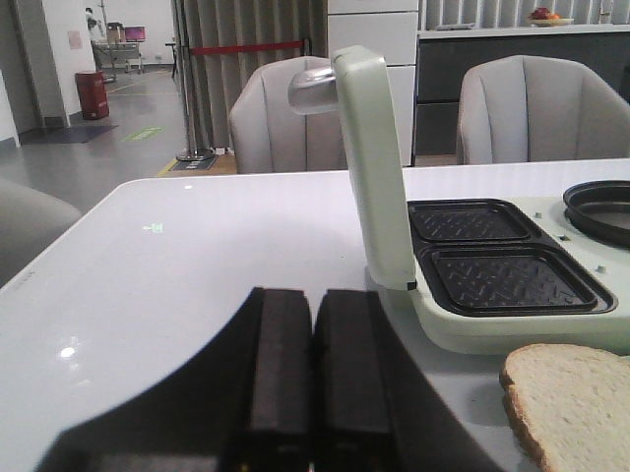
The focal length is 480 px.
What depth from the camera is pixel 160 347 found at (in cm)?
43.7

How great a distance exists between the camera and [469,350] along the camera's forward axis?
37.3cm

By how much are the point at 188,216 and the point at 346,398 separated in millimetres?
684

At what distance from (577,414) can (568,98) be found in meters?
1.148

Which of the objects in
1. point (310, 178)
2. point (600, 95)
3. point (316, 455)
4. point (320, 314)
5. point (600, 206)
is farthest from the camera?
point (600, 95)

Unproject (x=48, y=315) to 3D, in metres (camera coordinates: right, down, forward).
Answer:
(-0.267, 0.100, 0.491)

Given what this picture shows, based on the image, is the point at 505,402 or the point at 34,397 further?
the point at 34,397

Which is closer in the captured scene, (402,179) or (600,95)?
(402,179)

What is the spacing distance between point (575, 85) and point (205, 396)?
1400 mm

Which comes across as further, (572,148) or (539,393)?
(572,148)

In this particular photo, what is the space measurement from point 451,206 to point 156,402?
0.532 m

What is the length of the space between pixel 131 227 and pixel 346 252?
0.317 m

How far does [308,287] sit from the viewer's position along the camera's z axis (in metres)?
0.528

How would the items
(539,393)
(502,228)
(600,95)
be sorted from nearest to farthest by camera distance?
(539,393) < (502,228) < (600,95)

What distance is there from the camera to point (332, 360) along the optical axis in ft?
0.285

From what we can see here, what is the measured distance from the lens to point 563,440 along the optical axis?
281mm

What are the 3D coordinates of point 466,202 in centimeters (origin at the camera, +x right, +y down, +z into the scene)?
(17.9, -1.6, 57.7)

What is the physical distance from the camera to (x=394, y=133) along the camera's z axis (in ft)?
1.019

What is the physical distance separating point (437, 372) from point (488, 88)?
102.4 cm

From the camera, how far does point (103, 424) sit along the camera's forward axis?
68 millimetres

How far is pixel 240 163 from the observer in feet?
4.953

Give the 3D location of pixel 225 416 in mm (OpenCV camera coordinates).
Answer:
(-13, 29, 71)

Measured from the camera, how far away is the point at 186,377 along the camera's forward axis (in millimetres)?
81
